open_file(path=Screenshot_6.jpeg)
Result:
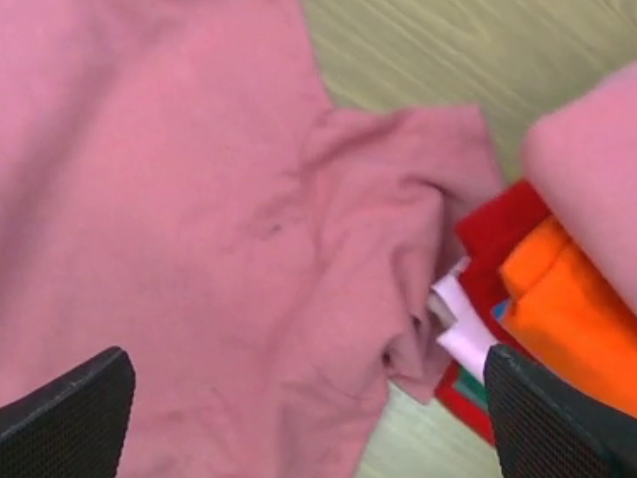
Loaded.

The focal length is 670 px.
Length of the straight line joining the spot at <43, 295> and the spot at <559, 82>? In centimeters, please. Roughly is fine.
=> ~32 cm
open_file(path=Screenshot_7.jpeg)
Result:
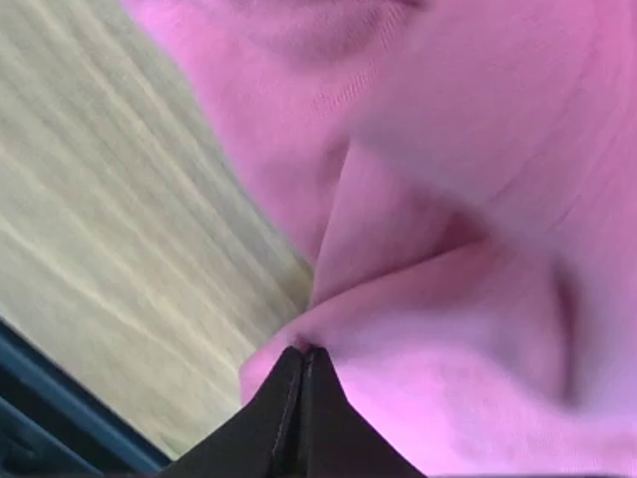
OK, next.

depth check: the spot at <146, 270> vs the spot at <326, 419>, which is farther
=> The spot at <146, 270>
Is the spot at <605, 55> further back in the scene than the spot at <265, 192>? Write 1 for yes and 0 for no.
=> 0
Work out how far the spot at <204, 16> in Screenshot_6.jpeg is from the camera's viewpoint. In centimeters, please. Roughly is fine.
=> ~40 cm
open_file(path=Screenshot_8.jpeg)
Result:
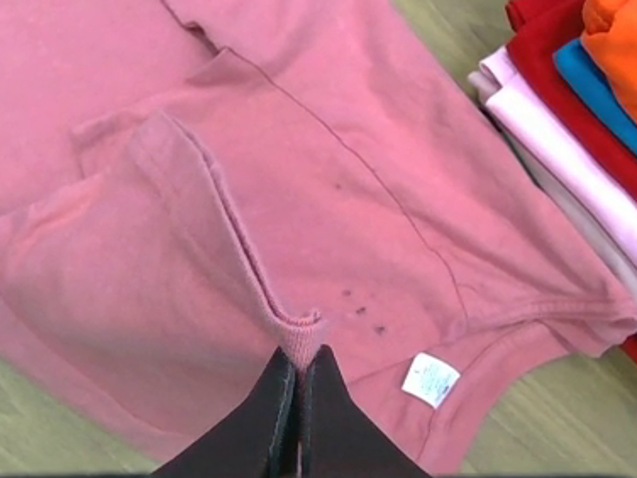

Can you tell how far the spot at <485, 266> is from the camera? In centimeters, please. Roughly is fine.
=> ~38 cm
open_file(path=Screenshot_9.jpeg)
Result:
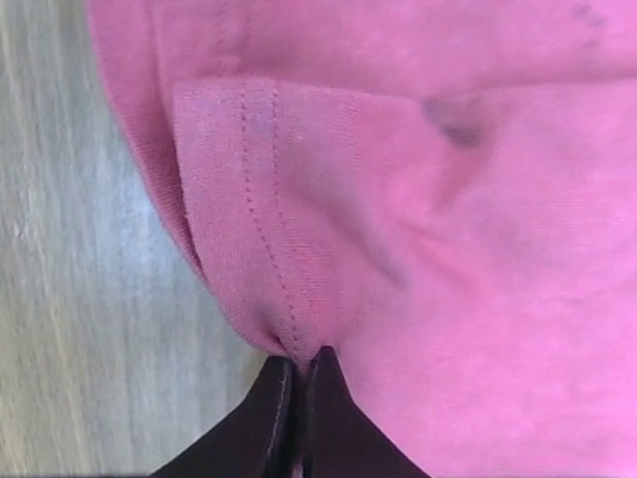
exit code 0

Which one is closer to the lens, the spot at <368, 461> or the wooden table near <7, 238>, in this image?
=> The spot at <368, 461>
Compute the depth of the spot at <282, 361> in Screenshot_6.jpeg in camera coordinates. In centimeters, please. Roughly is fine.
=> ~37 cm
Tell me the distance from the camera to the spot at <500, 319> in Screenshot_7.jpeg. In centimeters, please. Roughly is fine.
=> ~14 cm
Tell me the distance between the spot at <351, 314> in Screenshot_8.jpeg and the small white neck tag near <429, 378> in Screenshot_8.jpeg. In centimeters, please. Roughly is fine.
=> ~6 cm
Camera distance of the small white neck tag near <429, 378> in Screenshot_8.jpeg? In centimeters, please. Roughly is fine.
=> ~38 cm
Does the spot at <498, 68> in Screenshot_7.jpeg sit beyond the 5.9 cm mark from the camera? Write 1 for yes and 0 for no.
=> 1
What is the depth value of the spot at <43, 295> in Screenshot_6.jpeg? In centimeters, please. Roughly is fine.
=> ~37 cm
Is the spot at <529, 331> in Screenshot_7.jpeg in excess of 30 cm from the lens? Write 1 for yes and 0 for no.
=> 0
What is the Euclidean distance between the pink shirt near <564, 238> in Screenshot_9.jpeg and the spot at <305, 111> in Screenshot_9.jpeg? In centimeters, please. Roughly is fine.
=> ~7 cm
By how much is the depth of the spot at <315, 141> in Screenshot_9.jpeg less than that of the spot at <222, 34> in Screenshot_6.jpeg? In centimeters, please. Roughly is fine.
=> 24 cm
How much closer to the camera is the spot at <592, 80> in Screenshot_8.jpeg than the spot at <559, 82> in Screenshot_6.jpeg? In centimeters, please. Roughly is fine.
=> 8 cm
